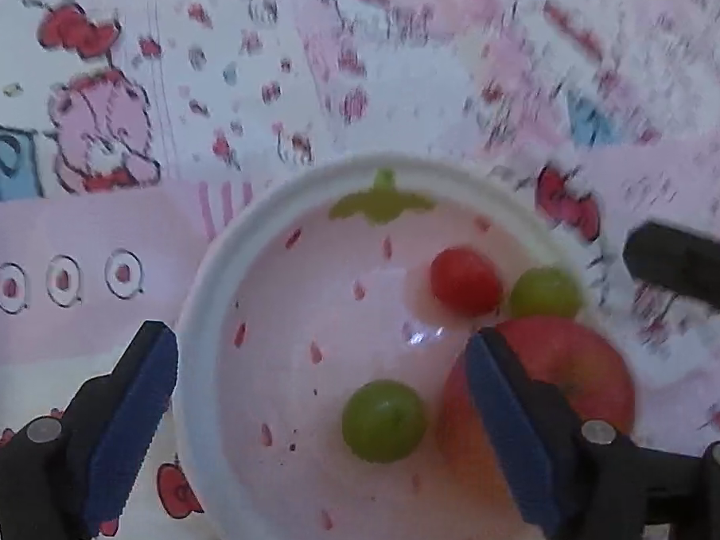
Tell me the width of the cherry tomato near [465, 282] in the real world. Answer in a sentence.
To fit around the cherry tomato near [465, 282], the fingers should spread 30 mm.
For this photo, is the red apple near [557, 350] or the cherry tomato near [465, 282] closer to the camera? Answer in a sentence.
Looking at the red apple near [557, 350] and the cherry tomato near [465, 282], what sits nearer the lens is the red apple.
